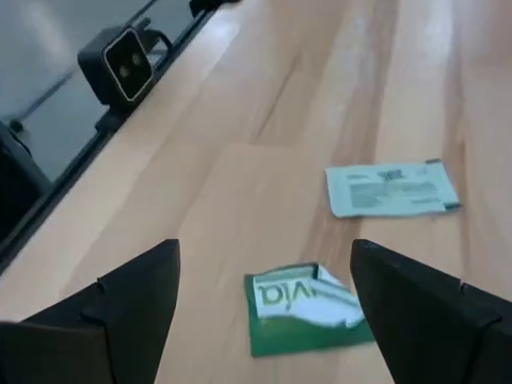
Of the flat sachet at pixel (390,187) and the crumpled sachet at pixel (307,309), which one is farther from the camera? The flat sachet
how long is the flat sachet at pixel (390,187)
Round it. 0.06 meters
